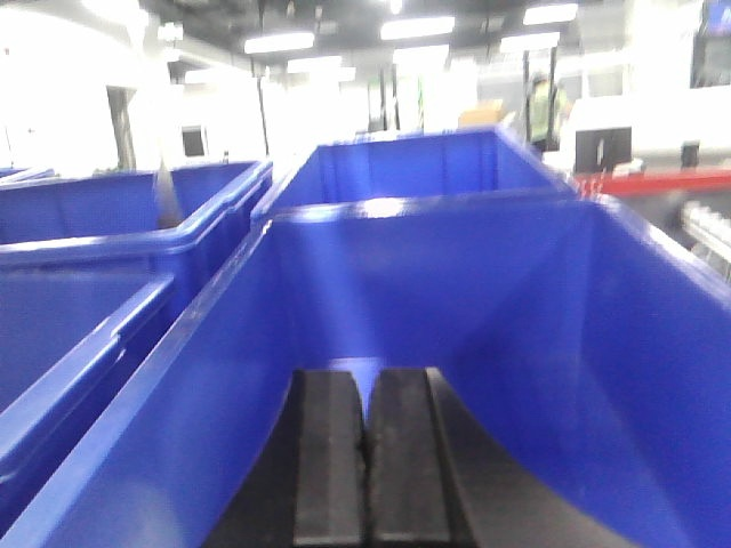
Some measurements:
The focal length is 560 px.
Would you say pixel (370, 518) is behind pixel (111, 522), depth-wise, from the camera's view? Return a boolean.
False
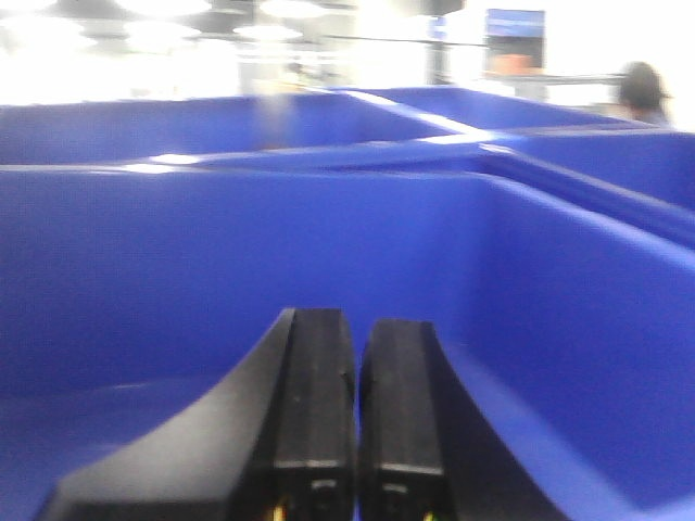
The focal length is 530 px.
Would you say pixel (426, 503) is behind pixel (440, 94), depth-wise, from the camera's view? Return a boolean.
False
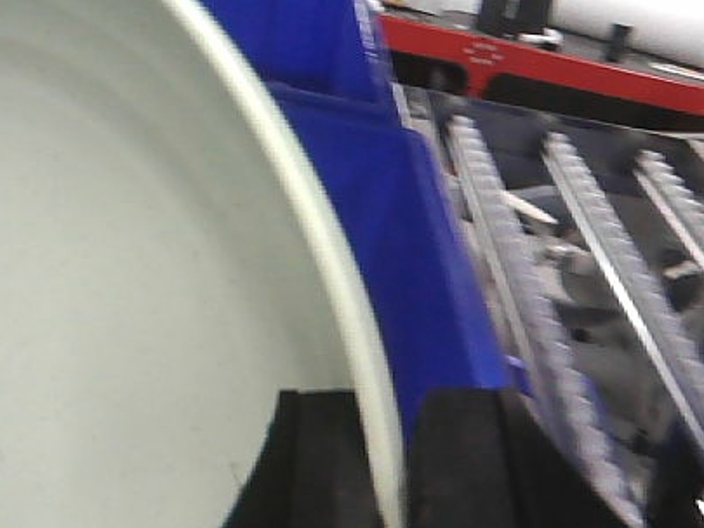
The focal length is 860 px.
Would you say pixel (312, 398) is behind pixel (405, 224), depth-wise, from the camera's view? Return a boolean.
False
